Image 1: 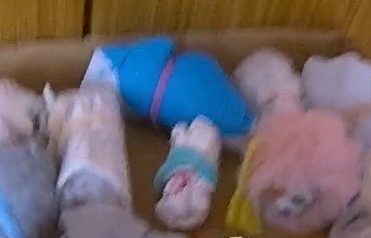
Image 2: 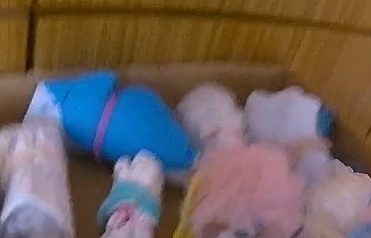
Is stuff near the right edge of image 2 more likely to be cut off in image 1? yes
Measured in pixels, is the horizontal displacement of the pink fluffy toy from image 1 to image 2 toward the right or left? left
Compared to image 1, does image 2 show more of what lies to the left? no
